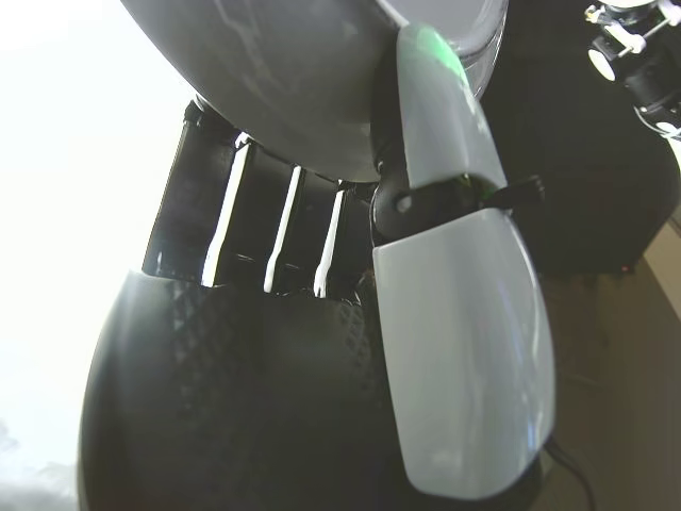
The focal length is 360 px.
Seen from the camera, the spot at x=500, y=141 lies at a depth of 923 millimetres.
The distance from the camera to the spot at x=495, y=119 is 896 millimetres.
Relative to the camera, the spot at x=501, y=146 sits at a depth of 929 millimetres.
A string stretched from the spot at x=500, y=141 to the spot at x=495, y=119 would measure 57 millimetres.
